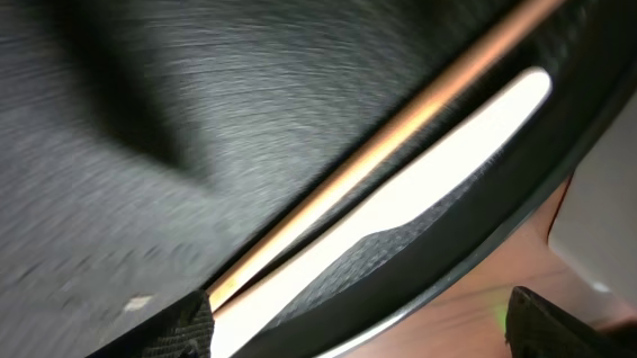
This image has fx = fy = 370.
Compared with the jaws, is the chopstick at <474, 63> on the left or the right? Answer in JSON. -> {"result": "right"}
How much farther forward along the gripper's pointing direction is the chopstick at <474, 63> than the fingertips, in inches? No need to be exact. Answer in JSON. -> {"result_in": 2}
